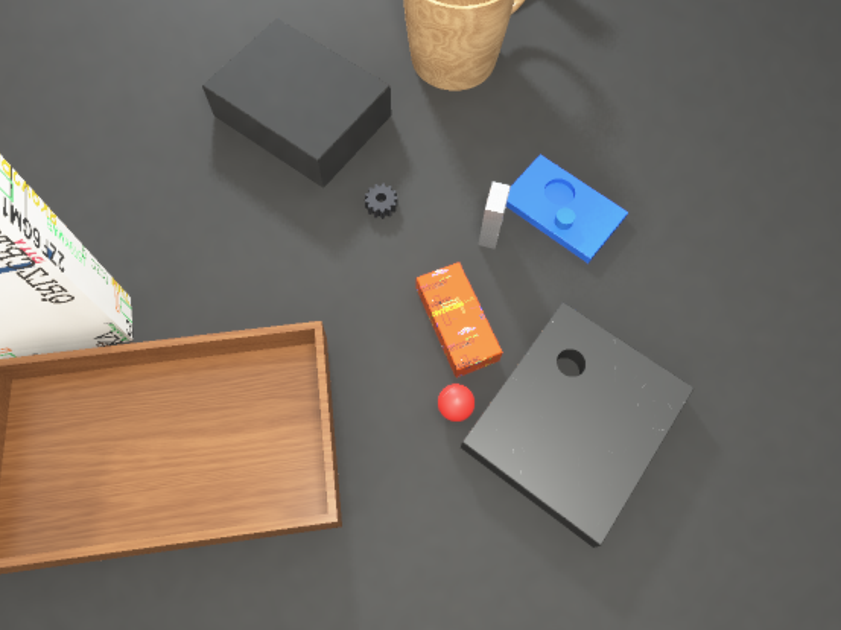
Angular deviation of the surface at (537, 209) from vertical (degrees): 89
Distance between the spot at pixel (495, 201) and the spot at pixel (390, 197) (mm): 98
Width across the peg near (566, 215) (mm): 15
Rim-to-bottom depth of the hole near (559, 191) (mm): 7
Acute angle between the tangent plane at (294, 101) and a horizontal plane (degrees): 0
